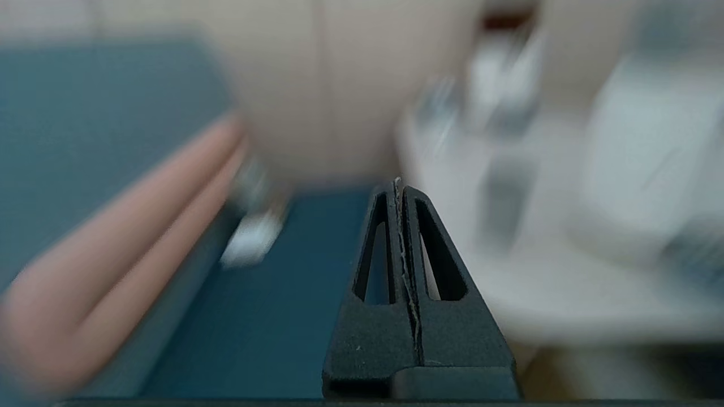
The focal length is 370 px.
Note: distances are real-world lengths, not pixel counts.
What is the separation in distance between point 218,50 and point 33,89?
83.0 centimetres

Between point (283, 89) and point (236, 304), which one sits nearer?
point (236, 304)

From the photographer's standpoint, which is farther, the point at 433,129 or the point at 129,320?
the point at 433,129

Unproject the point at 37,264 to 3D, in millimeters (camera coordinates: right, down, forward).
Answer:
(-544, 98, 607)

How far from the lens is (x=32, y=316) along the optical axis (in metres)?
0.570

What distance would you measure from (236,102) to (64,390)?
3.620 feet

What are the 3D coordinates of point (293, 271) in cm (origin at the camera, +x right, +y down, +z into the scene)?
(-21.5, 20.0, 113.2)

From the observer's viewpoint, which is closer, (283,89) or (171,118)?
(171,118)

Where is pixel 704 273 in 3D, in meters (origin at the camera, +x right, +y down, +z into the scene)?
(0.427, 0.085, 0.455)

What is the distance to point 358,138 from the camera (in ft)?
5.164

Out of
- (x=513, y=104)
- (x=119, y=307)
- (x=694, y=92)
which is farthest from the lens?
(x=513, y=104)

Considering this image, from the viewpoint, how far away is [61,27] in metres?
1.305

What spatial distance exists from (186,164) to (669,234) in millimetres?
1081

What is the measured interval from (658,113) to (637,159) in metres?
0.065

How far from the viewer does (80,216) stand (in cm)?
70.9

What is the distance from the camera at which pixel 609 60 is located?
1339 mm

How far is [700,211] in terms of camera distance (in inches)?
20.30

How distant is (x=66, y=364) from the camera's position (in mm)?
616

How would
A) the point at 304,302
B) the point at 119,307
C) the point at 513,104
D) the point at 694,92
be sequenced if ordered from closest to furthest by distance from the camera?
the point at 694,92
the point at 119,307
the point at 304,302
the point at 513,104

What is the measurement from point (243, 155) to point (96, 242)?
761mm

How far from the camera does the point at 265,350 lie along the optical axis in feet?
2.825

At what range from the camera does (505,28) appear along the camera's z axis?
115.1 cm

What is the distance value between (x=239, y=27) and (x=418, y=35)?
2.177ft
